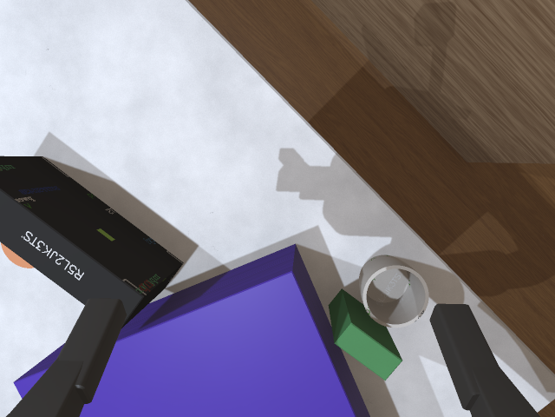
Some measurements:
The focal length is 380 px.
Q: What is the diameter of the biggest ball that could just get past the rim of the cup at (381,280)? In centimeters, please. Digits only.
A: 4
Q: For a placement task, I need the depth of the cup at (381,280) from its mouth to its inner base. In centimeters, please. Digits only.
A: 4
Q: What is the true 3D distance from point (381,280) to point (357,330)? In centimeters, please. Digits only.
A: 8
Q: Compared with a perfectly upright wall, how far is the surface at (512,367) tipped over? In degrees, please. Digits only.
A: 90
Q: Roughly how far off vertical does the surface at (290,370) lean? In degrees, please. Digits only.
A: 90
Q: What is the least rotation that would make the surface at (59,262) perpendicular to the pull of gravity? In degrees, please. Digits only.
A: 0
